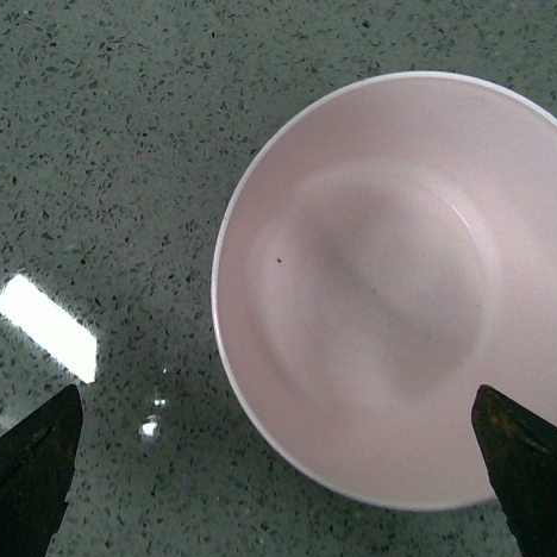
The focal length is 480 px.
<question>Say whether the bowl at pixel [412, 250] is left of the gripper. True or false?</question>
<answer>false</answer>
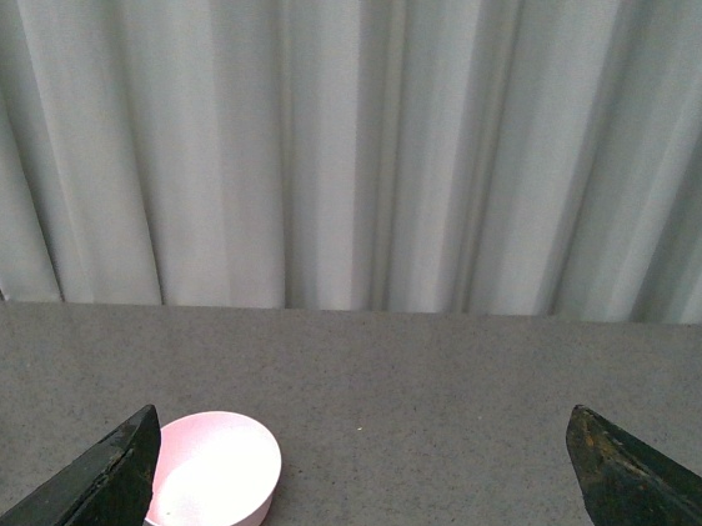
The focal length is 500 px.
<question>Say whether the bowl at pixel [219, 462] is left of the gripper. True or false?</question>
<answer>true</answer>
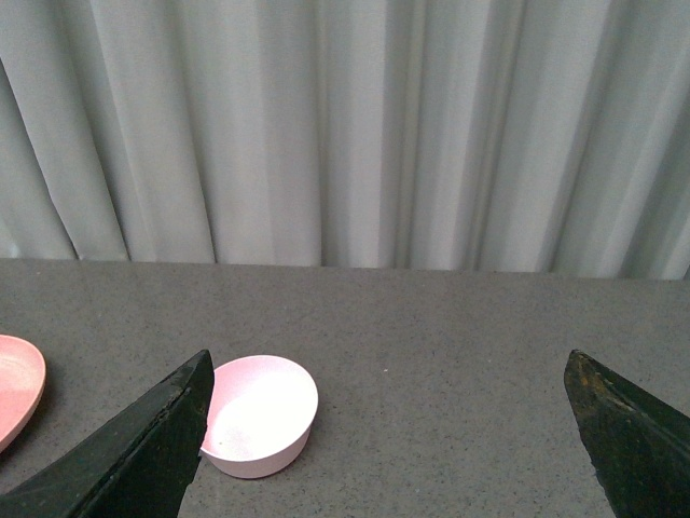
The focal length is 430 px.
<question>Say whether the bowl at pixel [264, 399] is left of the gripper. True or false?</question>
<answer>true</answer>
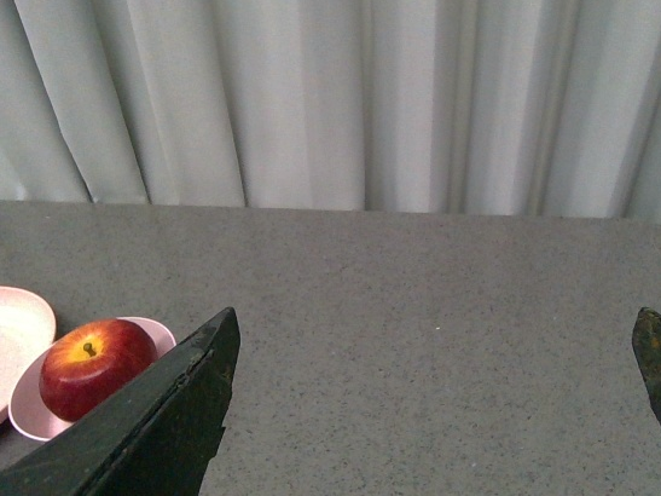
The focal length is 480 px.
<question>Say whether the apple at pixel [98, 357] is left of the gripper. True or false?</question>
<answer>true</answer>
